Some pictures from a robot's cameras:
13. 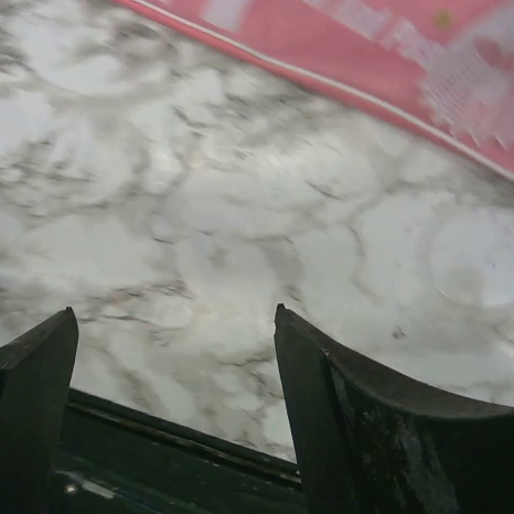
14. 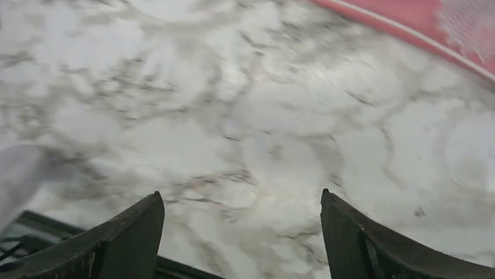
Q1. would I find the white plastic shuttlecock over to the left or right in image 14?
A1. right

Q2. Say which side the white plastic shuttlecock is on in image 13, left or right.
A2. right

